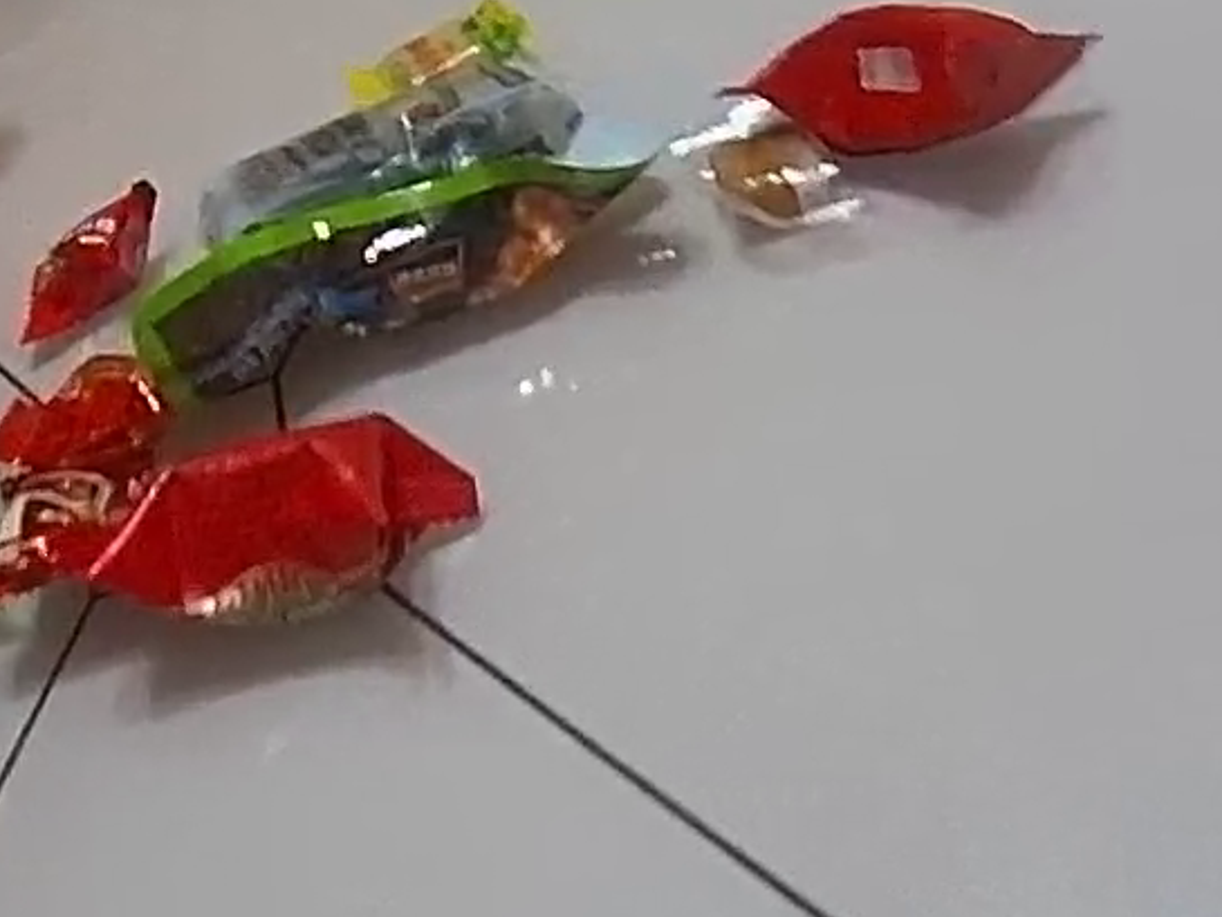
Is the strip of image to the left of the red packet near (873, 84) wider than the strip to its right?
Yes.
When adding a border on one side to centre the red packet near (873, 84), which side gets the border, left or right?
Right.
